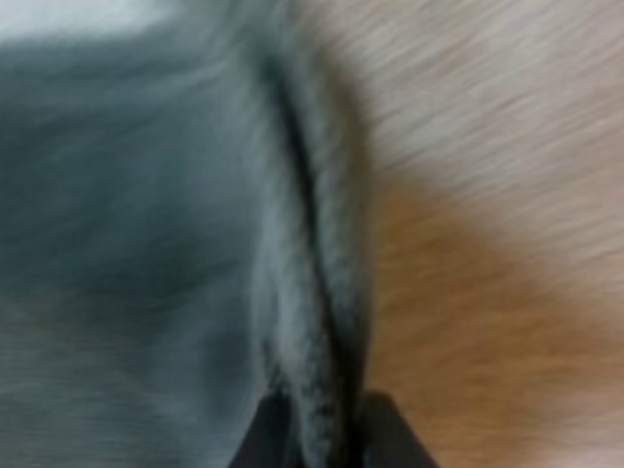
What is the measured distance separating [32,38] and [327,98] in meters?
0.062

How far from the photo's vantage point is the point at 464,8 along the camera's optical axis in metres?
0.200

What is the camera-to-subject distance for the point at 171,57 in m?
0.156

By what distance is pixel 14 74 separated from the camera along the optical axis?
0.525 feet

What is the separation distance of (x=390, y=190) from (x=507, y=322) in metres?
0.046

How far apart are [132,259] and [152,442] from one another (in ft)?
0.132

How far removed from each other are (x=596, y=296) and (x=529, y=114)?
49 mm

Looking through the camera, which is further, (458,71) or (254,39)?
(458,71)

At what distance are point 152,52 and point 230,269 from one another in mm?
47

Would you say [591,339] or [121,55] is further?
[591,339]

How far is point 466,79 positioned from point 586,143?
34 millimetres

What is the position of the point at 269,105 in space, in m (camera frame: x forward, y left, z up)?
(0.149, 0.008, 0.025)

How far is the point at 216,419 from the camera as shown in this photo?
0.163 metres

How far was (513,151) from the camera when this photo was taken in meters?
0.201

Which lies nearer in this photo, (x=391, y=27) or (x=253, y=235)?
(x=253, y=235)

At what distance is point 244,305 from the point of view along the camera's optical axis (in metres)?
0.159

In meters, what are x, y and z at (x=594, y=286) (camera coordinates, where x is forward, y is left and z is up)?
(0.201, -0.072, -0.013)

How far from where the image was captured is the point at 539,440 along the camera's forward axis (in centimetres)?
20.3

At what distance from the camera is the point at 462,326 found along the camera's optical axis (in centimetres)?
20.3

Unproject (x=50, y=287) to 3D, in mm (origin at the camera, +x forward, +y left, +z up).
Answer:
(165, 56, -11)

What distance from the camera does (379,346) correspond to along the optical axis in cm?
20.5
